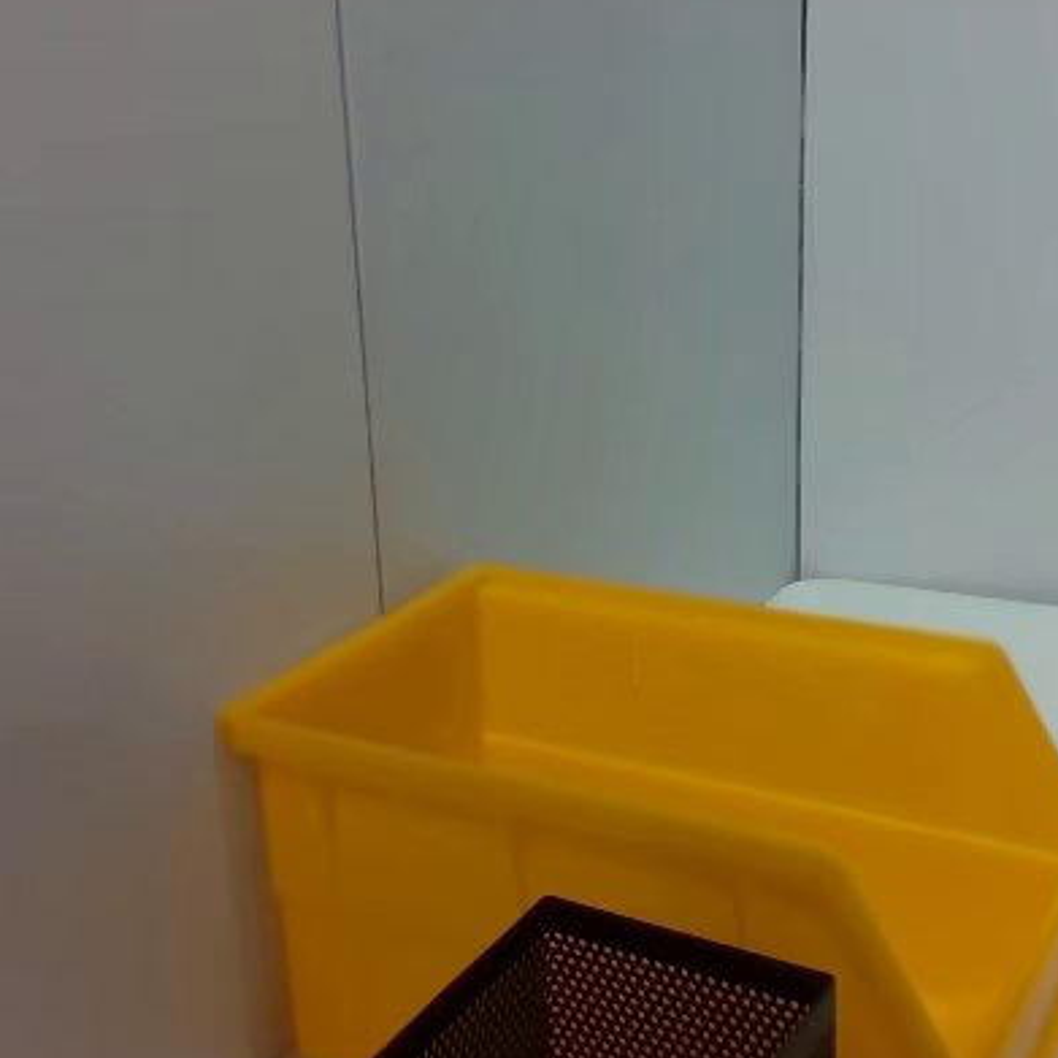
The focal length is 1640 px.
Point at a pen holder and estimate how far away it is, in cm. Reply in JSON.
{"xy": [602, 1037], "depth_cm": 38.0}
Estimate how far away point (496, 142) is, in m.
0.565
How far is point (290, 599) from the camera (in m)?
0.486
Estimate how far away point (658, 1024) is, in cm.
37.0
